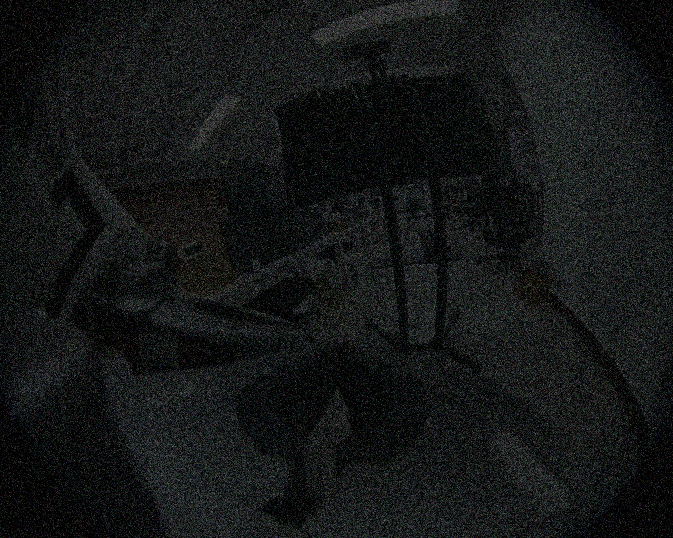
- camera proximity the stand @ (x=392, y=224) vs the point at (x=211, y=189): the stand @ (x=392, y=224)
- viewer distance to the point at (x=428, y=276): 1.83 m
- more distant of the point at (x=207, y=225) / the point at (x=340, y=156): the point at (x=207, y=225)
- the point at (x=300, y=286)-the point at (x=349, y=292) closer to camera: the point at (x=300, y=286)
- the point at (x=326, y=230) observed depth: 1.22 m
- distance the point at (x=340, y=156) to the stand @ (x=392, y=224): 0.42 m
